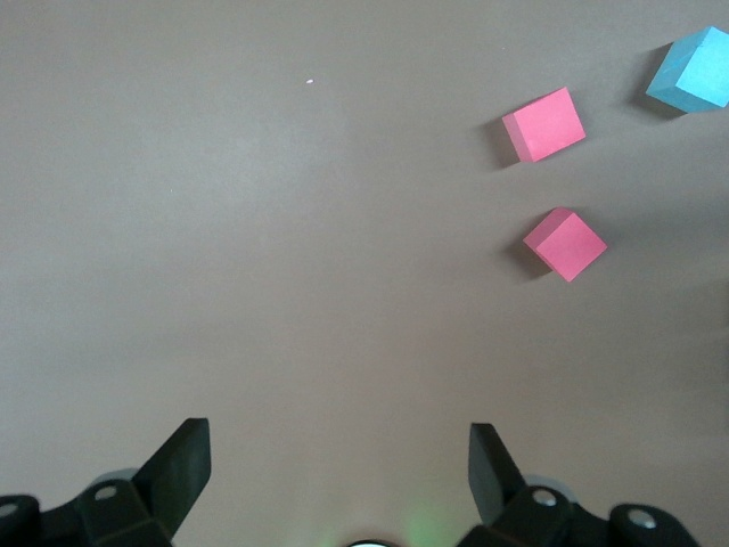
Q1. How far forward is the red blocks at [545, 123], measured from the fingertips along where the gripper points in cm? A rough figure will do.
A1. ~34 cm.

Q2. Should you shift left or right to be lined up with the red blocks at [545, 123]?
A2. Right.

